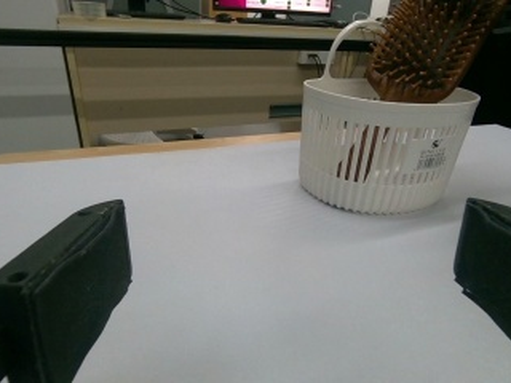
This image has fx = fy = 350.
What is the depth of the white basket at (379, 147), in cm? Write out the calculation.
Physical size ≈ 13.4 cm
Edge pixels: (302, 132), (455, 158)
Size in pixels = sqrt((455 - 302)^2 + (158 - 132)^2) = 155 px
Depth = focal length * physical size / size in pixels = 350 * 13.4 / 155 = 30.3 cm
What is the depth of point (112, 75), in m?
1.284
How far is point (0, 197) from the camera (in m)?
0.305
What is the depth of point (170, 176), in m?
0.363
